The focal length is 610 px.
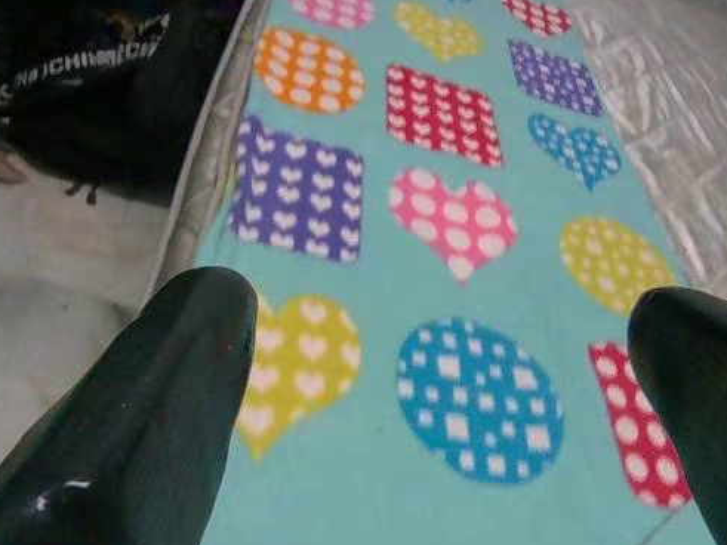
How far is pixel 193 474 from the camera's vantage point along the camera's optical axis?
0.08m

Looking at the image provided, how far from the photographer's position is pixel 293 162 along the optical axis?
0.54 meters

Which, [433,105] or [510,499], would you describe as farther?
[433,105]

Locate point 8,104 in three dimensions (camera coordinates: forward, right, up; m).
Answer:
(0.930, -0.526, 0.251)

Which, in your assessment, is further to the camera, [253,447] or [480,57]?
[480,57]

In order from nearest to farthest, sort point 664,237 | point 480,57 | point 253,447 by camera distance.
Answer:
1. point 253,447
2. point 664,237
3. point 480,57

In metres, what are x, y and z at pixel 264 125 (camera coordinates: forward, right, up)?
(0.560, -0.091, 0.136)

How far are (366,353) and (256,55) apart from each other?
351 mm

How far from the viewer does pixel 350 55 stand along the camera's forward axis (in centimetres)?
68.0

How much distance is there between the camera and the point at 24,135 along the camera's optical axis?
3.045 ft

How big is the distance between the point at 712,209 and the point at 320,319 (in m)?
0.57

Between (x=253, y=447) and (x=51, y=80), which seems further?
(x=51, y=80)

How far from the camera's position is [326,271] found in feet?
1.55

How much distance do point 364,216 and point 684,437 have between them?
0.45 metres

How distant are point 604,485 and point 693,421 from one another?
0.39 m

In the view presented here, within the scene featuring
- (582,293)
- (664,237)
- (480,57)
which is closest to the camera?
(582,293)

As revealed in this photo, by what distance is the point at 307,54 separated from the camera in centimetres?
65.4

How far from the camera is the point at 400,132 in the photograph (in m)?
0.62

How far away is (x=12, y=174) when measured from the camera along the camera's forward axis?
91.8 centimetres

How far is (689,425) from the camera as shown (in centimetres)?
8.3

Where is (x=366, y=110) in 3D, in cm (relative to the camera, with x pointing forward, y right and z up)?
(62.7, 0.4, 16.9)

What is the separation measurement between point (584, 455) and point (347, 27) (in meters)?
0.54

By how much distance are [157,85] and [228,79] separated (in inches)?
9.43
